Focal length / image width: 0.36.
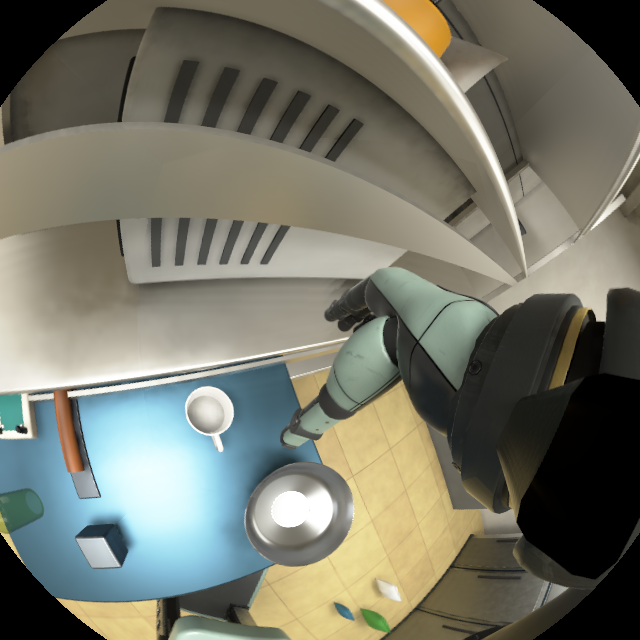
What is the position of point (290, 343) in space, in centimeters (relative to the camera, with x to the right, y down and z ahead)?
(-6.1, 4.8, 47.2)

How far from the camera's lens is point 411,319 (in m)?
0.08

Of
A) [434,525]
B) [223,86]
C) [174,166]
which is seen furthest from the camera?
[434,525]

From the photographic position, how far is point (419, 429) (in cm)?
194.6

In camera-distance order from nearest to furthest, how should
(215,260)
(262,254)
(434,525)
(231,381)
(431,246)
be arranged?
(431,246) < (215,260) < (262,254) < (231,381) < (434,525)

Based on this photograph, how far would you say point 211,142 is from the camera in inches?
2.82

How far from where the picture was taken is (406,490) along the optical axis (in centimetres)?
153.9

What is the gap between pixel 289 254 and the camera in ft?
1.42

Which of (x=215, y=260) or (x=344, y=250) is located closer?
(x=215, y=260)

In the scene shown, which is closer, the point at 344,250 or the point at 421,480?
the point at 344,250

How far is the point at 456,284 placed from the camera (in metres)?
1.30

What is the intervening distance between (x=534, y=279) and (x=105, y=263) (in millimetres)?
2823

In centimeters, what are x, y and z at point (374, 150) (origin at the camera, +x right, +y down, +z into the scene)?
(7.6, -23.7, 25.7)

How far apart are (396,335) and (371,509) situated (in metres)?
1.92

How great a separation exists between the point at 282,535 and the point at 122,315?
54.9cm

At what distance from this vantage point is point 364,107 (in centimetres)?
18.8

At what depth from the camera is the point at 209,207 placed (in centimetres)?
10.5

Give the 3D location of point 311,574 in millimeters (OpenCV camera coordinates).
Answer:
(-56, 1674, 854)

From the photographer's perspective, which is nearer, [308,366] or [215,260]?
[215,260]

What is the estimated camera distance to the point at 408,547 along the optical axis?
123.5cm

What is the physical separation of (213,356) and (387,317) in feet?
1.18

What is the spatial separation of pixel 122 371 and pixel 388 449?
1.92 m

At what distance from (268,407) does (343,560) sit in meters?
1.60
